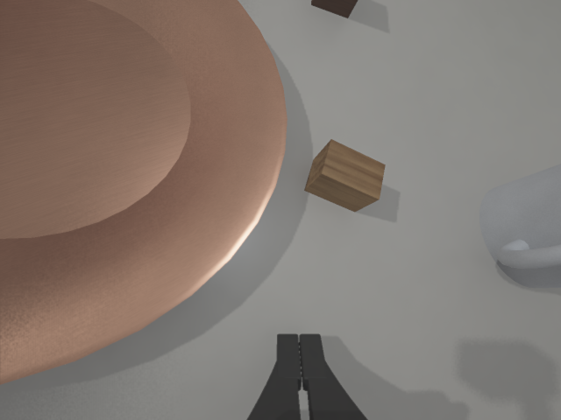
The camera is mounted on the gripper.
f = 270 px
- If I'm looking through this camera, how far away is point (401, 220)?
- Its depth is about 7.0 in.
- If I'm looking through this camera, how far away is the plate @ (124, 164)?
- Its depth is about 5.2 in.
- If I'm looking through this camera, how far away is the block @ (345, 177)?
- Its depth is about 5.7 in.
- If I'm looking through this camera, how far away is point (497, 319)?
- Its depth is about 7.0 in.
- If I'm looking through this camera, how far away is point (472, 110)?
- Its depth is about 9.4 in.
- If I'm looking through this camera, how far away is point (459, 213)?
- Its depth is about 7.7 in.
